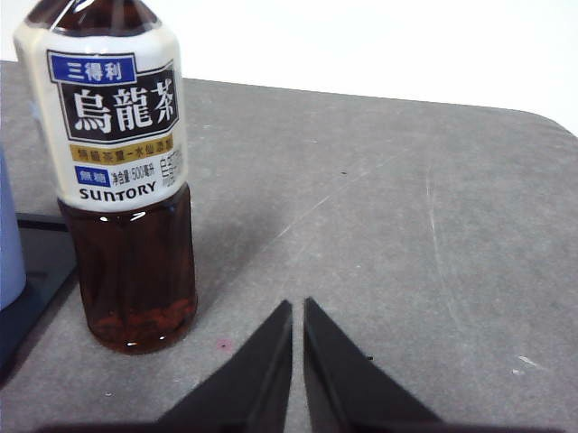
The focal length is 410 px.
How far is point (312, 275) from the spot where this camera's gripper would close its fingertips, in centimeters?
18.5

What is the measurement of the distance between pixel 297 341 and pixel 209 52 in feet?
1.755

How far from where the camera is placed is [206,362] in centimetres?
23.8

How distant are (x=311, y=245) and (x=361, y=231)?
0.174 ft

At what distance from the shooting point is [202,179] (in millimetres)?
407

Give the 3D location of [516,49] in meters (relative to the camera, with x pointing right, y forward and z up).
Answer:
(0.337, 0.626, 0.255)

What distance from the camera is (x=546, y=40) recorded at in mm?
617

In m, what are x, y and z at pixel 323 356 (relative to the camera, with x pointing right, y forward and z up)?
(0.006, 0.086, -0.030)

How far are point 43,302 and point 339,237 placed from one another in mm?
219

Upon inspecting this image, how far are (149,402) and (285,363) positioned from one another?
14.9 cm

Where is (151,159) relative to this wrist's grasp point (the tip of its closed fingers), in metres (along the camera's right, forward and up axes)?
(-0.065, 0.056, 0.054)

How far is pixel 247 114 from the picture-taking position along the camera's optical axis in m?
0.566

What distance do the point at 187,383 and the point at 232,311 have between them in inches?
2.23

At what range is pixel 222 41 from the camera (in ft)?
2.088

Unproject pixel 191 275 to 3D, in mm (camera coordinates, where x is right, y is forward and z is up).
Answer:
(-62, 243, -36)

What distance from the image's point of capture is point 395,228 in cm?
37.0

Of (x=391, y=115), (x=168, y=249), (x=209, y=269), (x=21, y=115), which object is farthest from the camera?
(x=391, y=115)

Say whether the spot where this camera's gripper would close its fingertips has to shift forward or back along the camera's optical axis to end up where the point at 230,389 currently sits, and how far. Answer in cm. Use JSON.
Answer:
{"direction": "back", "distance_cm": 4.8}

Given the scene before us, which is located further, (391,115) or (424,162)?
(391,115)

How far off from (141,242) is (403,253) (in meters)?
0.218

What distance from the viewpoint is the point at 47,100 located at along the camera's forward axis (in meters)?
0.158

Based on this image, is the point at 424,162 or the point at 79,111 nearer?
the point at 79,111

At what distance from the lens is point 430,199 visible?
1.373ft

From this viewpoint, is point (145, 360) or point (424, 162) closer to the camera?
point (145, 360)

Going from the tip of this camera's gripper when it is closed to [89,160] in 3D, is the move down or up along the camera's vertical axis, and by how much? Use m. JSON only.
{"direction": "up", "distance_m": 0.052}

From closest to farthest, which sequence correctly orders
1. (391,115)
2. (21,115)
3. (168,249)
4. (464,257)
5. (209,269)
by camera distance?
(168,249), (209,269), (464,257), (21,115), (391,115)

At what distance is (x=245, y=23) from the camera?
62.1 cm
